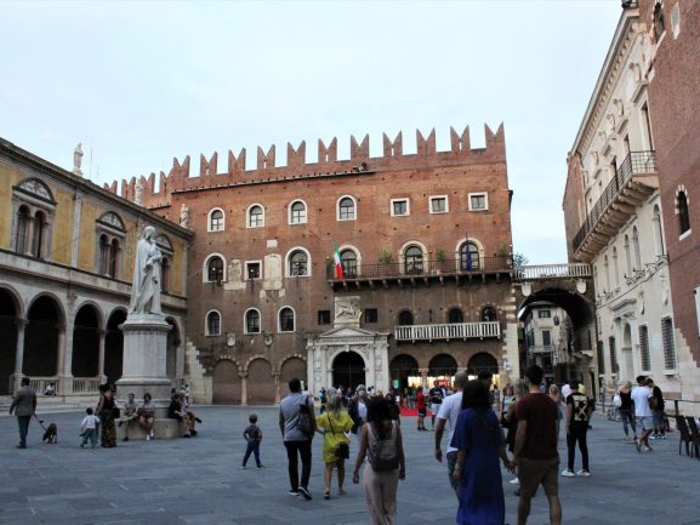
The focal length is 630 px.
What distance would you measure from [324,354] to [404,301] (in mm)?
4886

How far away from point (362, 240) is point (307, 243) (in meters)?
2.99

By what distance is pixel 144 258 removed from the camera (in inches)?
598

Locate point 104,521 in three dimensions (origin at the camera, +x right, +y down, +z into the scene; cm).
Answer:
(-253, 268, 654)

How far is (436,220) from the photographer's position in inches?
1300

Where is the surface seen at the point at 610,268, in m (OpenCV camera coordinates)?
(10.49, 0.24, 25.31)

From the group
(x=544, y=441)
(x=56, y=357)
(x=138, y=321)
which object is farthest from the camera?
(x=56, y=357)

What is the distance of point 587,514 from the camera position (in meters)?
6.82

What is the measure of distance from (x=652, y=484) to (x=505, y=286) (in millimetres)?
23115

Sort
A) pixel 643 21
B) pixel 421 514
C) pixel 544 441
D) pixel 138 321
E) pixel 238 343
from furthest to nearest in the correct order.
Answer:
pixel 238 343 > pixel 643 21 > pixel 138 321 > pixel 421 514 > pixel 544 441

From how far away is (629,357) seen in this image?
2324cm

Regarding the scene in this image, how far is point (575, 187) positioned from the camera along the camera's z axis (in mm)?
31850

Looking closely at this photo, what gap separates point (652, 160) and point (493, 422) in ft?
54.5

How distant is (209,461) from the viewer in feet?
36.7

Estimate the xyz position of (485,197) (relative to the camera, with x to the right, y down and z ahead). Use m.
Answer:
(7.03, -3.39, 32.62)

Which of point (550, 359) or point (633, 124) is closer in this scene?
point (633, 124)

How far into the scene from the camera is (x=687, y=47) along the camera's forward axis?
1564 centimetres

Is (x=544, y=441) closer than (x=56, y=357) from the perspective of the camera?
Yes

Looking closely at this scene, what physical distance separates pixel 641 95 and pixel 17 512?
64.2 feet

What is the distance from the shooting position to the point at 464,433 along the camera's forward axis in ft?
15.9

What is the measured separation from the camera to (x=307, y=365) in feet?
106

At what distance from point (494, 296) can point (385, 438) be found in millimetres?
26842

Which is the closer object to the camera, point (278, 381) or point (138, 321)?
point (138, 321)
